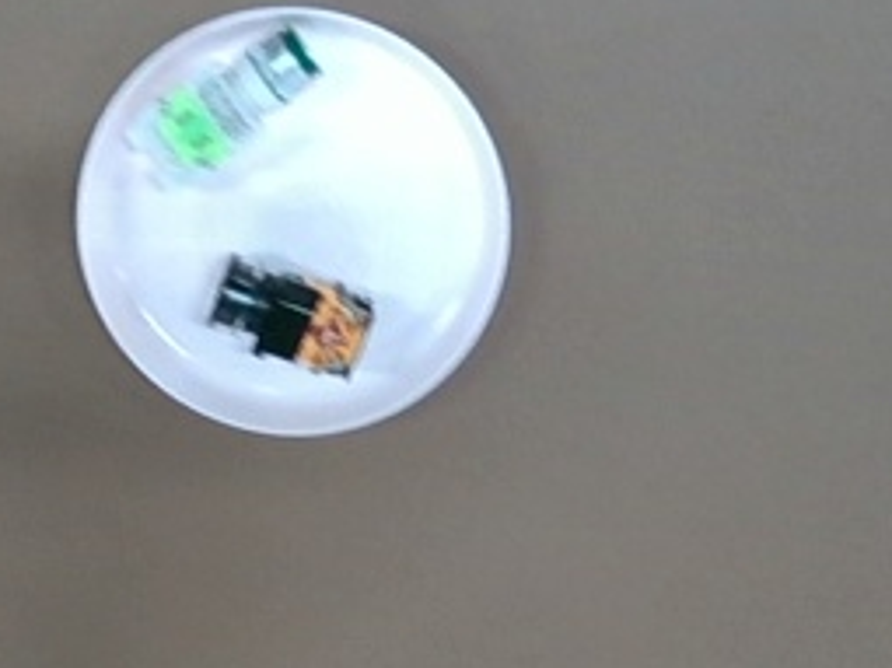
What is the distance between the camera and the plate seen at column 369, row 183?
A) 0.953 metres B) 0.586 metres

B

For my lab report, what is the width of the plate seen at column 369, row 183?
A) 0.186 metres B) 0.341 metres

A

